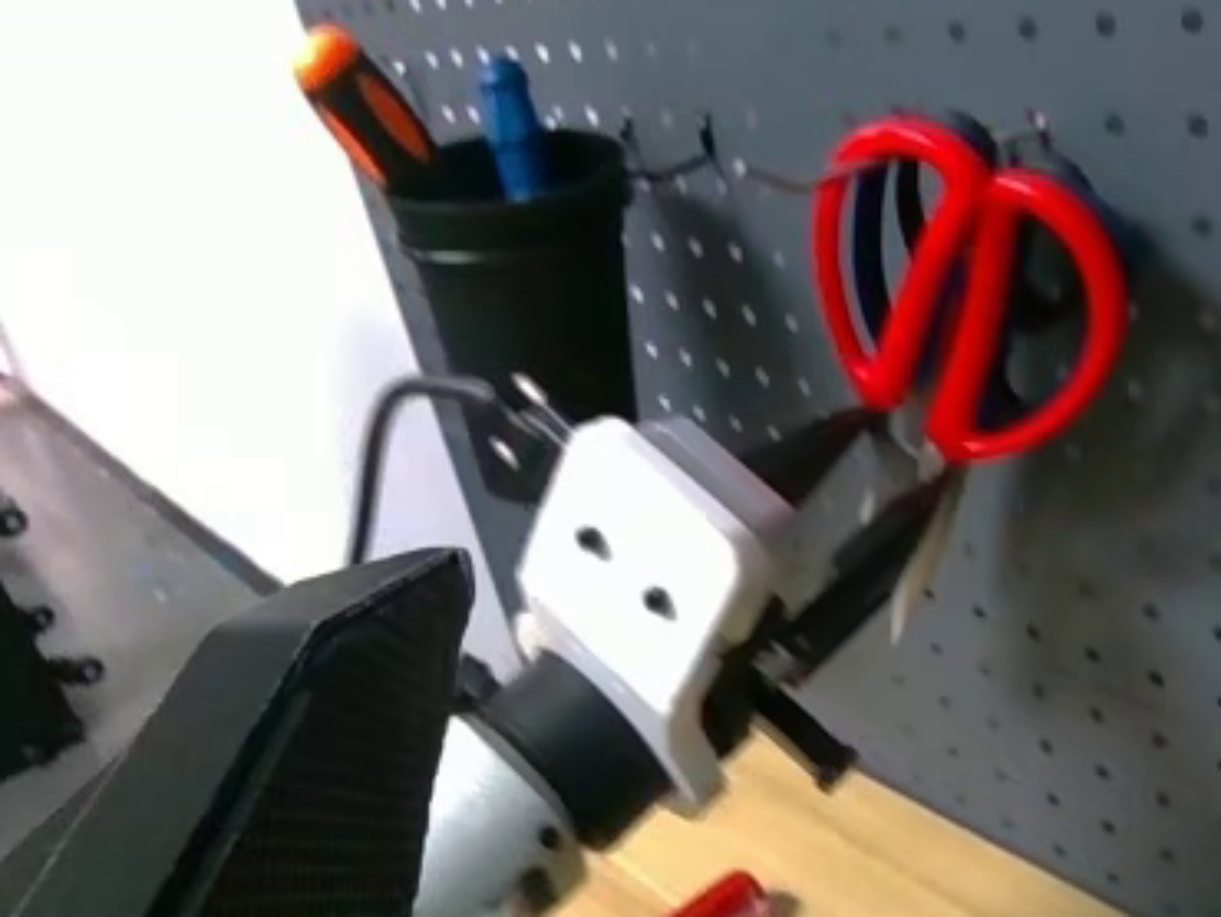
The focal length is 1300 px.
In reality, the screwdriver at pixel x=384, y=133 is twenty-five millimetres wide.
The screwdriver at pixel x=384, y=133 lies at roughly four hundred four millimetres from the camera.
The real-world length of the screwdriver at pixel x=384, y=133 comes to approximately fifty-seven millimetres.
